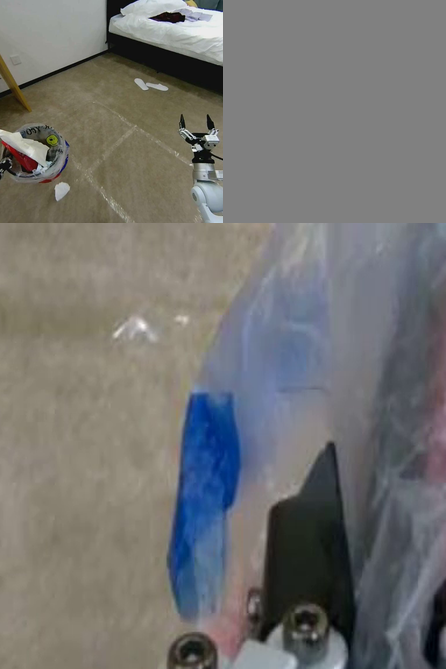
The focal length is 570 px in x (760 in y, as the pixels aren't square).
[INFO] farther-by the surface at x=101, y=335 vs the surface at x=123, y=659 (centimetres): 16
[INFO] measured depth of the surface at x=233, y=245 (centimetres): 84
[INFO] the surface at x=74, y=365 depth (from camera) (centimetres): 67
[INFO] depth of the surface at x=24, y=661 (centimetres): 51
